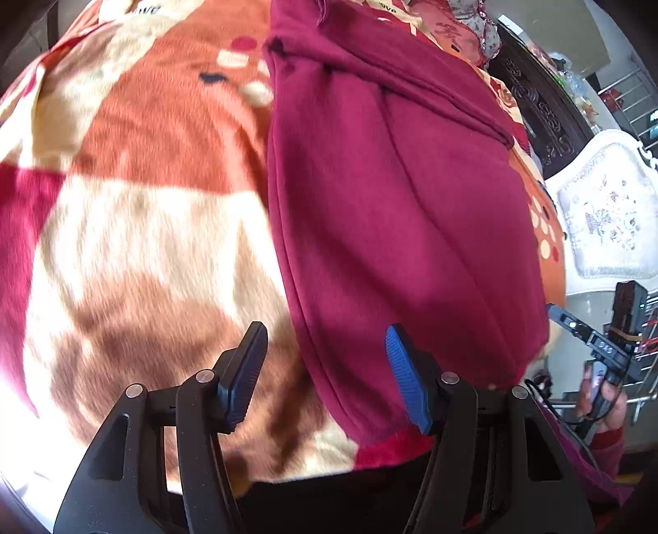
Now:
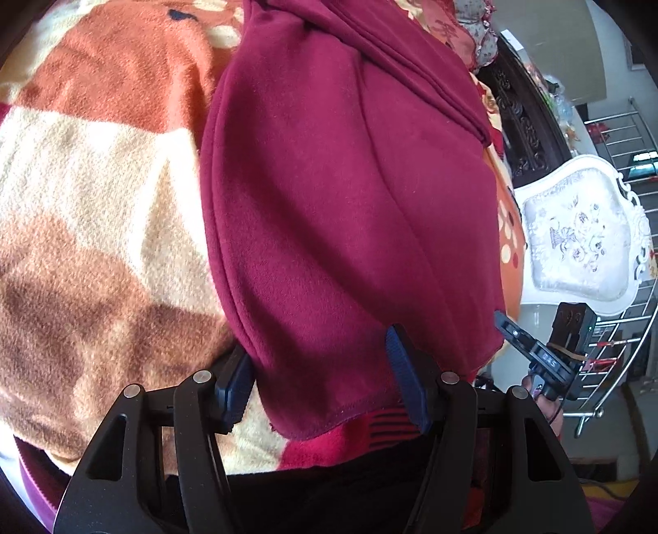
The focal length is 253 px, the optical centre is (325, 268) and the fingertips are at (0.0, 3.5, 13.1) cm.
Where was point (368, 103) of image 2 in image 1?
[398, 137]
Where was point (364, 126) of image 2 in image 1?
[398, 161]
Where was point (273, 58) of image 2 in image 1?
[308, 111]
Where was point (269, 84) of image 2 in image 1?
[312, 138]
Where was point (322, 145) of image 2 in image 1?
[366, 188]
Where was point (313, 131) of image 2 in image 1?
[357, 176]
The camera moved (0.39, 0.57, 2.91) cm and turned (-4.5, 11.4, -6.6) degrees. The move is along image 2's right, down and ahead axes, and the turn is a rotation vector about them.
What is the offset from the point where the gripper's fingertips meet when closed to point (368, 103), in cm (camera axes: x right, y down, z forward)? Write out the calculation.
In image 1: (398, 137)
Lens distortion: too large to triangulate
Depth ≈ 17.0 cm
Right of the camera ≈ 3.5 cm
Down from the camera ≈ -13.3 cm
From the fingertips = (right, down, depth) - fingertips = (3.5, -13.3, 17.0) - (0.0, 3.5, 13.1) = (3.5, -16.8, 3.9) cm
Between the fingers? no
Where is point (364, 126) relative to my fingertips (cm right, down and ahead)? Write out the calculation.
In image 1: (398, 161)
Lens distortion: too large to triangulate
Depth ≈ 15.8 cm
Right of the camera ≈ 2.8 cm
Down from the camera ≈ -10.1 cm
From the fingertips = (right, down, depth) - fingertips = (2.8, -10.1, 15.8) - (0.0, 3.5, 13.1) = (2.8, -13.6, 2.7) cm
Between the fingers? no
